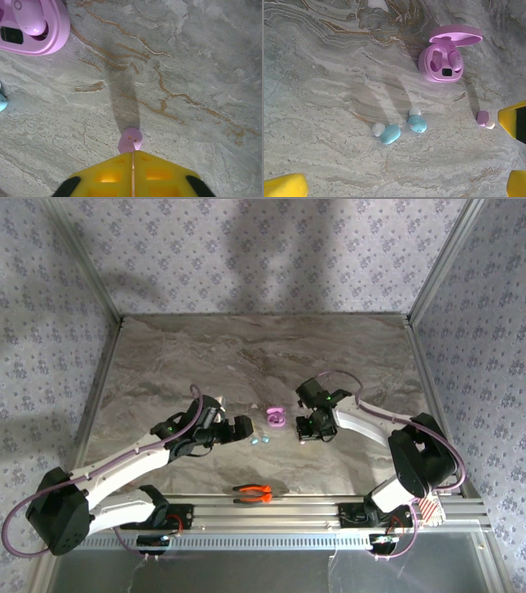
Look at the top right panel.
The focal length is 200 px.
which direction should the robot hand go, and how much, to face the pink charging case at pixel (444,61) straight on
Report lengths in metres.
0.042 m to the right / 0.023 m up.
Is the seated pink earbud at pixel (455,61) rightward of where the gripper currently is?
Yes.
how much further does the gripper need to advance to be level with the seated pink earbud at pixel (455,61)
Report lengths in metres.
0.154 m.
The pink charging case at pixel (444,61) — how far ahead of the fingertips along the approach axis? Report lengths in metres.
0.150 m.
